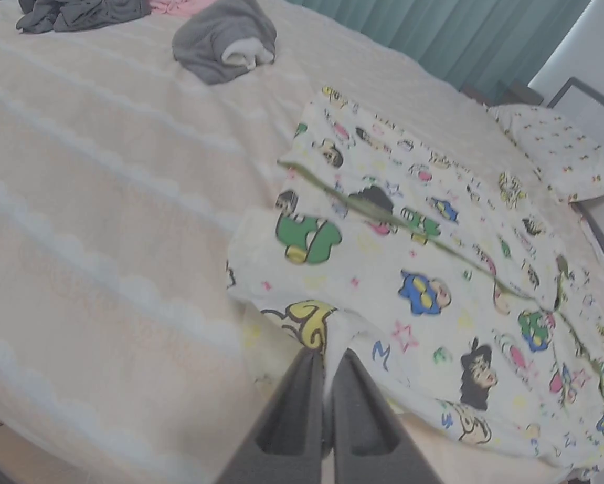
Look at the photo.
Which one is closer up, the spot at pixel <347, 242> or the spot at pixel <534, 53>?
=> the spot at pixel <347, 242>
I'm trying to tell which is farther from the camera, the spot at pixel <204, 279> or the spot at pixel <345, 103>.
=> the spot at pixel <345, 103>
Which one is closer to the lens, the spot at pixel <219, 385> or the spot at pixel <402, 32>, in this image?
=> the spot at pixel <219, 385>
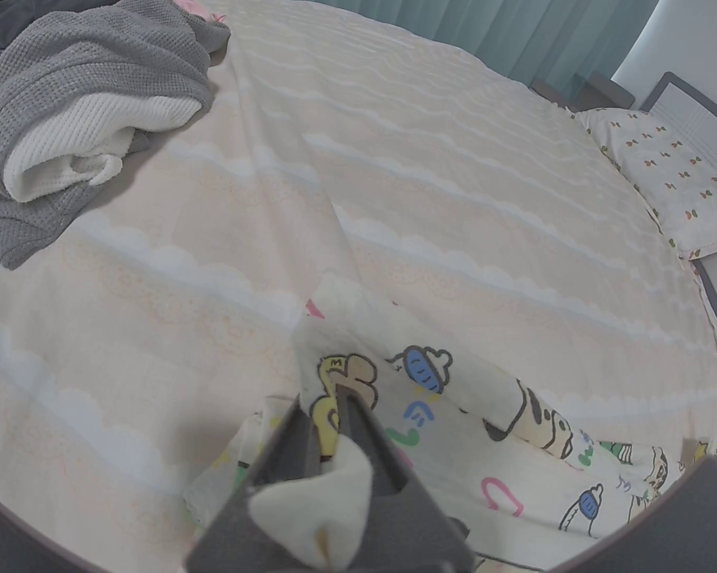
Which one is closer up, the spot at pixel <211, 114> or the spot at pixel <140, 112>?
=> the spot at pixel <140, 112>
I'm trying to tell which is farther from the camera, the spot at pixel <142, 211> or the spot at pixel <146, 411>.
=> the spot at pixel <142, 211>
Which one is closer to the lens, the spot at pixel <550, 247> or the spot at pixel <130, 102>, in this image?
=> the spot at pixel <130, 102>
